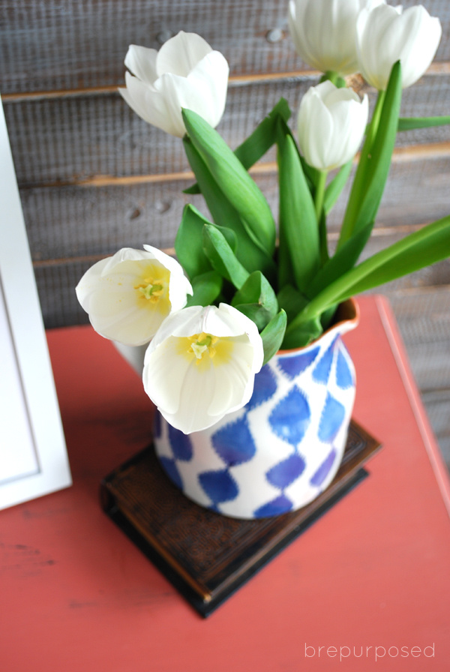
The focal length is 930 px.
Question: distance the white tulip flower open seen at (202, 365) and the green leaf seen at (374, 163)
a. 17.5 centimetres
b. 34.1 centimetres
Answer: a

Question: Which would the camera see as farther away: the surface at (175, 23) or the green leaf seen at (374, 163)?
a. the surface at (175, 23)
b. the green leaf seen at (374, 163)
Answer: a

Question: If I'm looking through this camera, how far away is the white tulip flower open seen at (202, 365)?
a. 29.8 centimetres
b. 54.0 centimetres
Answer: b

